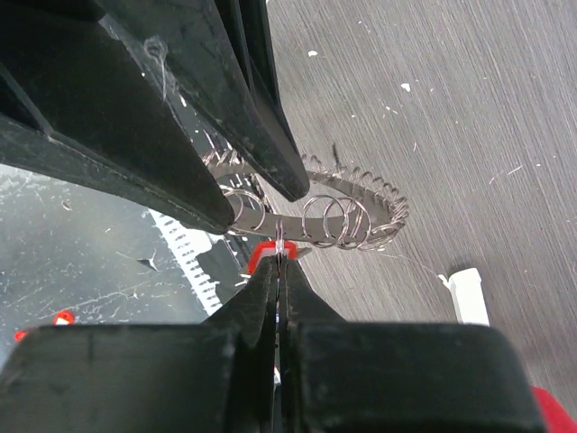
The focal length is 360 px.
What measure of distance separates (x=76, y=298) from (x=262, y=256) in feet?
1.40

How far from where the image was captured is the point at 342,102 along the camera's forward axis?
387 millimetres

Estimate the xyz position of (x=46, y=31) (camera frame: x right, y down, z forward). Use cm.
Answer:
(-5.5, -4.4, 8.1)

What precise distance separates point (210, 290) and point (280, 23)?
0.32 m

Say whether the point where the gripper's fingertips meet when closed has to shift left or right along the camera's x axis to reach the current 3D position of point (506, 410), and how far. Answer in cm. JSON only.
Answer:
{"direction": "right", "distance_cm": 2.1}

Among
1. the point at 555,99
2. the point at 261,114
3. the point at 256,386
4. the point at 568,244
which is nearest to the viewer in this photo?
the point at 256,386

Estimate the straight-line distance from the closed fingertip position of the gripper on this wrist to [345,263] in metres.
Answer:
0.29

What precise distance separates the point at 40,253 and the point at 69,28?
0.46 m

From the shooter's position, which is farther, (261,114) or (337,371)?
(261,114)

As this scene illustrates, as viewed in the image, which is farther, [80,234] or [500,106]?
[80,234]

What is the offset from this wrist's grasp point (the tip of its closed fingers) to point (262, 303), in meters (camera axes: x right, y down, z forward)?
(-0.003, 0.004, -0.057)

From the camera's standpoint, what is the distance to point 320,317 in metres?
0.08

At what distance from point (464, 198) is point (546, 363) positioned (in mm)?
244

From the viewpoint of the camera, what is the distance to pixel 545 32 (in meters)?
0.36

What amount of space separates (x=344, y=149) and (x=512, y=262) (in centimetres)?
24.0

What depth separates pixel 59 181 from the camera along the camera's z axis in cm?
42.8

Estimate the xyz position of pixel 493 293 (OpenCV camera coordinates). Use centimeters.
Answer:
(25.4, 8.8, 42.5)

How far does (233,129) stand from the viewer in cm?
8.2

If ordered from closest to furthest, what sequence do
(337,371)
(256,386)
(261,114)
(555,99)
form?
(337,371) → (256,386) → (261,114) → (555,99)

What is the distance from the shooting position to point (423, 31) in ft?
1.20

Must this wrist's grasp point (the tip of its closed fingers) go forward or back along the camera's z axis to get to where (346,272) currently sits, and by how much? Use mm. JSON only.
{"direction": "forward", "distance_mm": 284}

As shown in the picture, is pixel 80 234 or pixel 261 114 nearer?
pixel 261 114

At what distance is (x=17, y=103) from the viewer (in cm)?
6.8

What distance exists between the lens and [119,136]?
88mm

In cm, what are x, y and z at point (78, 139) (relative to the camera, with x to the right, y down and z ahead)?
(-4.4, -1.8, 7.6)

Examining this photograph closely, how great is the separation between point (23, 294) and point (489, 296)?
1.967 feet

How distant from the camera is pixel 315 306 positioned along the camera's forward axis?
0.09 metres
